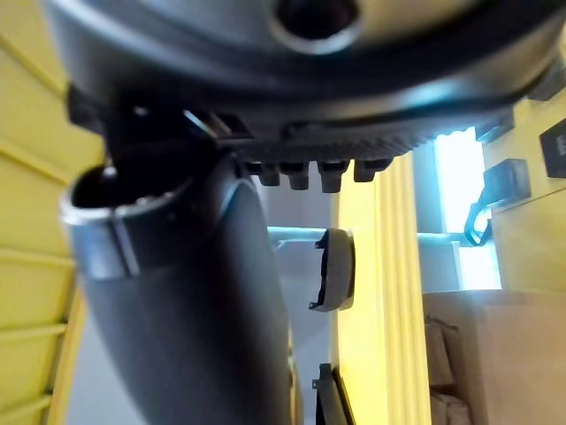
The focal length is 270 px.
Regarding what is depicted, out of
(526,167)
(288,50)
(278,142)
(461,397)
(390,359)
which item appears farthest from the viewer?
(526,167)

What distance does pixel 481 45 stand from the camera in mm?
40

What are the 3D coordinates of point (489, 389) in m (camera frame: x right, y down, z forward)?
(0.331, 0.282, 0.436)

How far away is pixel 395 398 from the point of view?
0.823ft

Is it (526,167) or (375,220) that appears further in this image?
(526,167)

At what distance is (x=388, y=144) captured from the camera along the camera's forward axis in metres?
0.066

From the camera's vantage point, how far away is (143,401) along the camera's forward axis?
0.176 feet

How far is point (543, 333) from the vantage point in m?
0.466

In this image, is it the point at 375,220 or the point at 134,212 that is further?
the point at 375,220

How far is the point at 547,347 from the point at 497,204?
46.9 centimetres

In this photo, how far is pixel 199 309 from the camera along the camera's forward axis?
0.051 metres

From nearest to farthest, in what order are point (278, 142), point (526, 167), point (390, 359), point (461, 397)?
point (278, 142)
point (390, 359)
point (461, 397)
point (526, 167)

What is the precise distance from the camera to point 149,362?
0.168 ft

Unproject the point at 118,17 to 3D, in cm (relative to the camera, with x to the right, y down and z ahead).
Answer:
(-2.5, -2.9, 3.8)

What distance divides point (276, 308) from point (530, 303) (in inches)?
24.16

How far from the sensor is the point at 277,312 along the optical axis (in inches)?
2.75

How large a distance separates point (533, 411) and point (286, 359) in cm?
61.1

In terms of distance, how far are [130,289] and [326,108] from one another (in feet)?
0.155

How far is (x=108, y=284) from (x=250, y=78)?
42 millimetres

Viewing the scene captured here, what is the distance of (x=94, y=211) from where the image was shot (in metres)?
0.042

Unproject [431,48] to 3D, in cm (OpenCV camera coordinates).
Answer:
(2.2, -2.6, 4.1)

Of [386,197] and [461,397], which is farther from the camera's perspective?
[461,397]

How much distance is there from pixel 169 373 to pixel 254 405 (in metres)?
0.023
